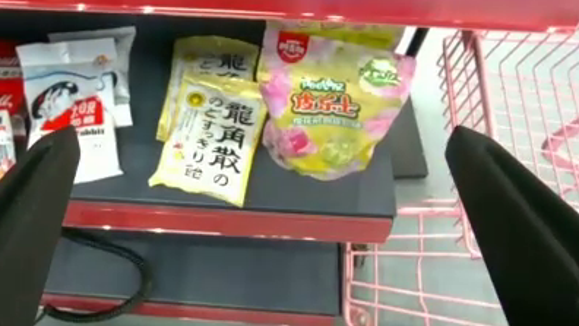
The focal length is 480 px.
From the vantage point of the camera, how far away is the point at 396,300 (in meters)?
1.075

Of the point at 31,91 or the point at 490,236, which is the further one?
the point at 31,91

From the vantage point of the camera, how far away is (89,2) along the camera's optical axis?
0.284m

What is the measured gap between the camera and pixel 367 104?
0.565 metres

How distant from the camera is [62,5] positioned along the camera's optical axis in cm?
28.4

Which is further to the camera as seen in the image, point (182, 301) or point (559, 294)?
point (182, 301)

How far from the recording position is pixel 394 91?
0.549m

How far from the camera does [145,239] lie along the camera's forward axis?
1006 mm

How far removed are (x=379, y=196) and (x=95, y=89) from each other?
42.3 centimetres

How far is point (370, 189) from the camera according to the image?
0.679 m

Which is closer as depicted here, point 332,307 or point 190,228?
point 190,228

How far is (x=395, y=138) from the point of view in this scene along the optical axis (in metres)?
1.256

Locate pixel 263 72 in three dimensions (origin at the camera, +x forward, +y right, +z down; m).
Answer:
(0.566, -0.031, -0.107)

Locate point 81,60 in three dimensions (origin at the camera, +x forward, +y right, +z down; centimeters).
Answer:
(66.2, -30.3, -14.9)

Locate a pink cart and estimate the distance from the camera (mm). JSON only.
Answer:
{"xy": [410, 278], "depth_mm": 1115}

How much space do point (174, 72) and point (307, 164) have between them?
24.8 centimetres

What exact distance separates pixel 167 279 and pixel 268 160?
1.481ft

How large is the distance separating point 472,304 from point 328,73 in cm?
77.9
